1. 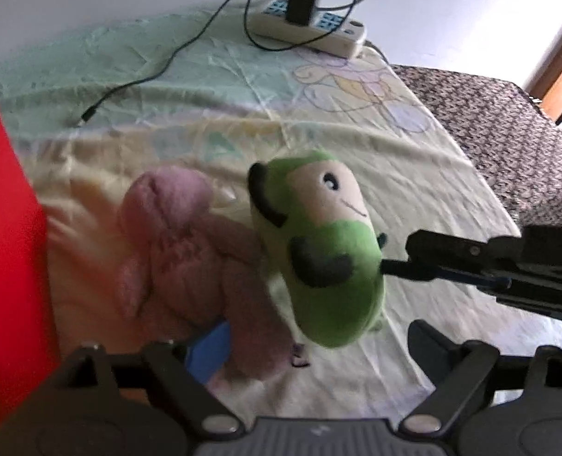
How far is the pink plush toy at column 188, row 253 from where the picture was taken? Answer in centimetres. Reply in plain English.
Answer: Close to 18.5 centimetres.
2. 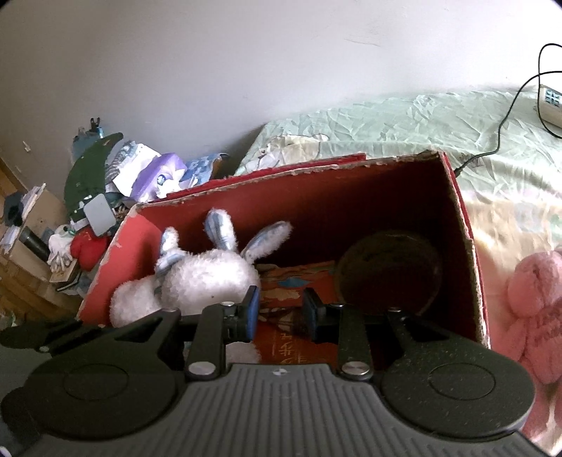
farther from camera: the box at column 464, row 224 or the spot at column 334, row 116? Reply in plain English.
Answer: The spot at column 334, row 116 is further away.
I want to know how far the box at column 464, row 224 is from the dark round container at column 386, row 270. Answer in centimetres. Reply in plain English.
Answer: Around 10.5 centimetres.
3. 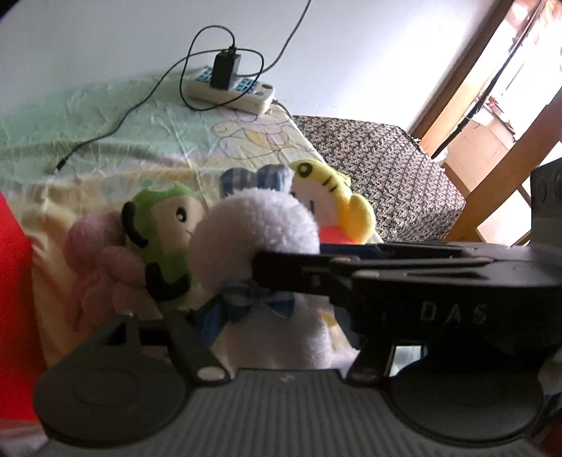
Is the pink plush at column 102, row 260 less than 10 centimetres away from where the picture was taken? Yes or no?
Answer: no
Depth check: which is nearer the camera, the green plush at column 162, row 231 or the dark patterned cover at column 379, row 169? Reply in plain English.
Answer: It's the green plush.
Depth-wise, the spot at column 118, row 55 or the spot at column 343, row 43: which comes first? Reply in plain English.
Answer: The spot at column 118, row 55, I think.
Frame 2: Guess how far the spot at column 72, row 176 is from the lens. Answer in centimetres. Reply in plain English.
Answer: The depth is 54.6 centimetres.
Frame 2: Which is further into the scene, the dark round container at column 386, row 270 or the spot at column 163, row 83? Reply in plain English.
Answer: That's the spot at column 163, row 83.
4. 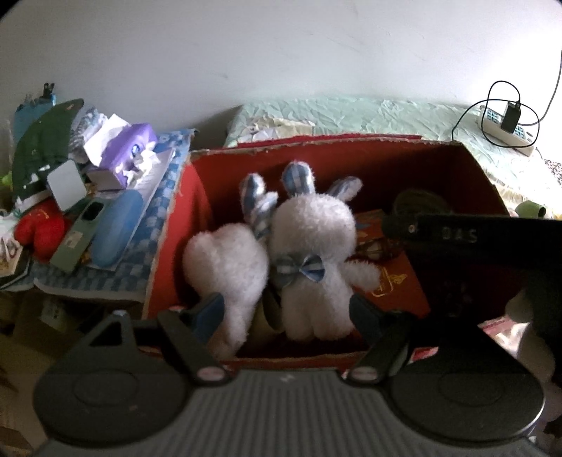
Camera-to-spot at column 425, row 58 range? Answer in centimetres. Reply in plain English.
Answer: Maybe 45.5 centimetres.
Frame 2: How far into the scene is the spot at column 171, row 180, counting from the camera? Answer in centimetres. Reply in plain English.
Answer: About 53.5 centimetres from the camera.
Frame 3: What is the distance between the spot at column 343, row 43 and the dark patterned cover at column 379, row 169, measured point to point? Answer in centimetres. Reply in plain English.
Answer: Estimated: 39.2 centimetres.
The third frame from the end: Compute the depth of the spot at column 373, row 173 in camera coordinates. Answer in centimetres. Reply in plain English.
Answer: Its depth is about 16.1 centimetres.
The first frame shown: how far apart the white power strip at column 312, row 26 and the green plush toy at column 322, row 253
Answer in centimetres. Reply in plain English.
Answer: About 39.6 centimetres.
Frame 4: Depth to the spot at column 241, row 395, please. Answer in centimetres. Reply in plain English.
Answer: Roughly 5.1 centimetres.
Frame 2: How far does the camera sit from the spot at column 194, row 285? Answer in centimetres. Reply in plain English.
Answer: Approximately 16.9 centimetres.
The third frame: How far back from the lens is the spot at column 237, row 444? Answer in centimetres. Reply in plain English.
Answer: Roughly 3.6 centimetres from the viewpoint.
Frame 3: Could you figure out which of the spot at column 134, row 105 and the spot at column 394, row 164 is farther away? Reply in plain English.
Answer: That's the spot at column 394, row 164.
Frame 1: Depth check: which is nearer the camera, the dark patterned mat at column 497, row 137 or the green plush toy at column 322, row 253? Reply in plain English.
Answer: The green plush toy, I think.
